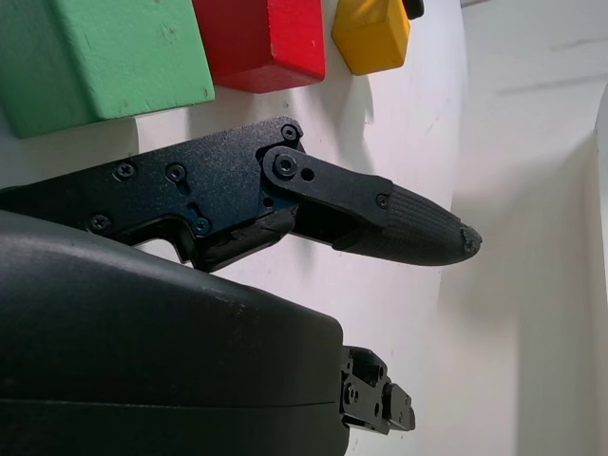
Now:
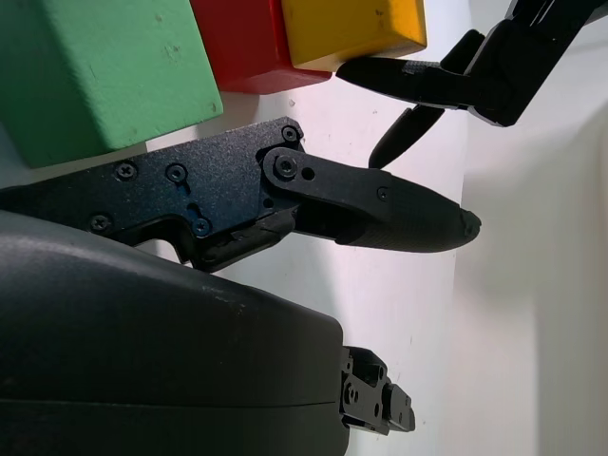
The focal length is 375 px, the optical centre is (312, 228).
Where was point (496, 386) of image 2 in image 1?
[476, 403]
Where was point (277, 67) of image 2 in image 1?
[272, 63]
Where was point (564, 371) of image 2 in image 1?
[543, 391]
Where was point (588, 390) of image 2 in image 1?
[566, 411]
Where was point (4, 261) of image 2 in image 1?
on the gripper
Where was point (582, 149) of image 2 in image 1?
[568, 174]
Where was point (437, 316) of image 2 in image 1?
[420, 330]
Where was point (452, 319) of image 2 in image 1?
[435, 334]
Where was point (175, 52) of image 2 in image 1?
[171, 34]
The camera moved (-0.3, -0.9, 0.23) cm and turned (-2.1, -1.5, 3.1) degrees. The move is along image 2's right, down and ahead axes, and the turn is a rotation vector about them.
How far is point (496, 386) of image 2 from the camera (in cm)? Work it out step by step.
Match in image 1: (476, 403)
Lens distortion: small
Without the rotation = (476, 403) rotated by (2.1, 1.5, -3.1) degrees = (494, 379)
Disparity in y = 379 - 386 = -7 px, too small to triangulate
Depth ≈ 56.3 cm
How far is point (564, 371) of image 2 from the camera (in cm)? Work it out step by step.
Match in image 1: (543, 391)
Lens distortion: small
Without the rotation = (543, 391) rotated by (2.1, 1.5, -3.1) degrees = (561, 365)
Disparity in y = 365 - 371 = -6 px, too small to triangulate
Depth ≈ 53.7 cm
